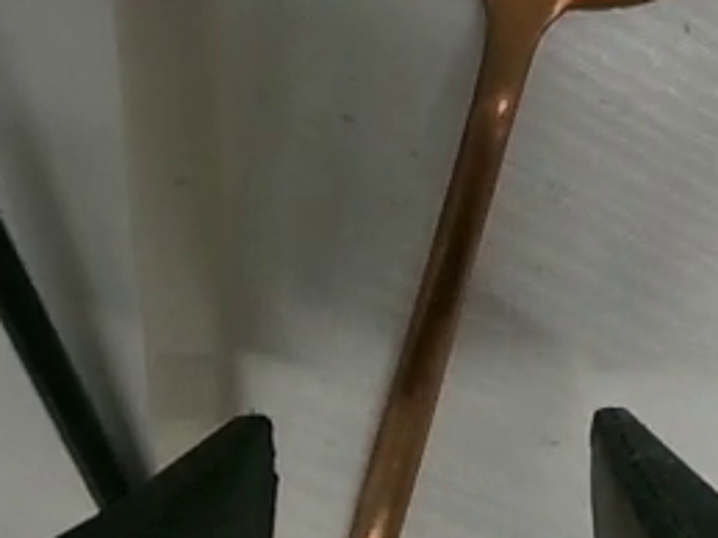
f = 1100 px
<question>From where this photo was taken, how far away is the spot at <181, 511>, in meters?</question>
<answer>0.107 m from the camera.</answer>
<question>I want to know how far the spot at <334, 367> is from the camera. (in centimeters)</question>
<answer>I'd say 16.4 cm.</answer>
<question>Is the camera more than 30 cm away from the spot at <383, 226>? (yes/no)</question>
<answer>No.</answer>
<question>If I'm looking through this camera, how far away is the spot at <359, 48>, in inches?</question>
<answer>The depth is 5.6 in.</answer>
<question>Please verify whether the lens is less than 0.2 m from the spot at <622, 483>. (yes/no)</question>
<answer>Yes.</answer>
